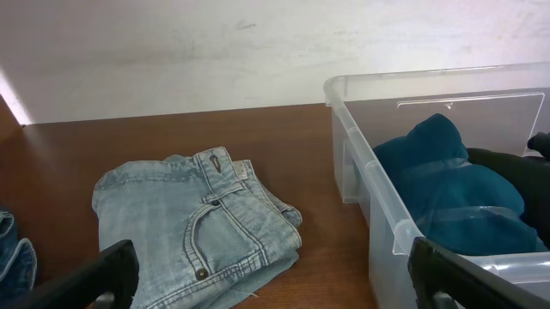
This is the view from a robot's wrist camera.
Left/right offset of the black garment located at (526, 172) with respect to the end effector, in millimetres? right: 263 mm
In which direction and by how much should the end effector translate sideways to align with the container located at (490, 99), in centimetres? right: 27.8 cm
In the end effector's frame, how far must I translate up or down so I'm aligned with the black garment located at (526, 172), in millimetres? down: 71 mm
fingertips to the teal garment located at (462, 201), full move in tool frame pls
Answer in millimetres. right: 170 mm, down: 75 mm, forward: 136 mm
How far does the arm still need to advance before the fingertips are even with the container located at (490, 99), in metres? 0.283 m
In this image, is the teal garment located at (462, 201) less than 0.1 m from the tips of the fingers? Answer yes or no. no
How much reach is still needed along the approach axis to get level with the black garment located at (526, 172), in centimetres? 18.2 cm
